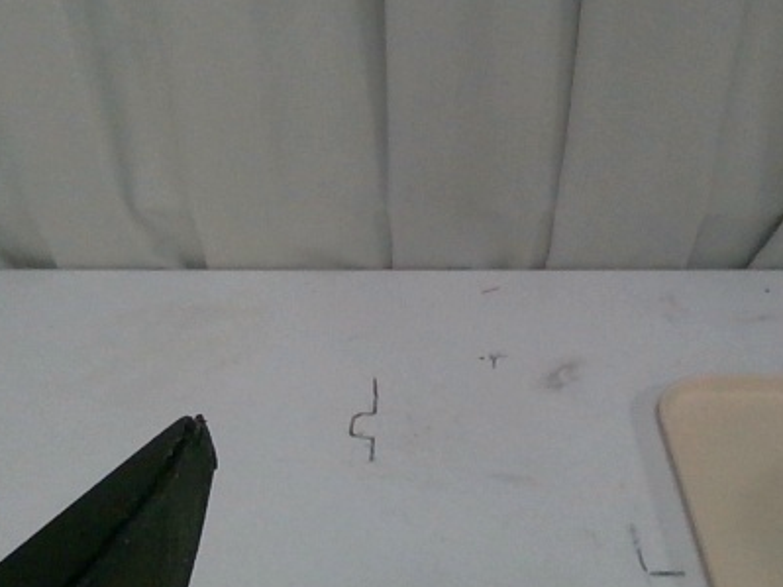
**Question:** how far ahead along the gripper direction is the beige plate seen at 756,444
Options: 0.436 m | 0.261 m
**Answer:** 0.261 m

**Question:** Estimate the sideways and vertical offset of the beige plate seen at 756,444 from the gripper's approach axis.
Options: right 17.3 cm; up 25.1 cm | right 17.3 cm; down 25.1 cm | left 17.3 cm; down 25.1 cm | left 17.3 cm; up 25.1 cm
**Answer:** right 17.3 cm; down 25.1 cm

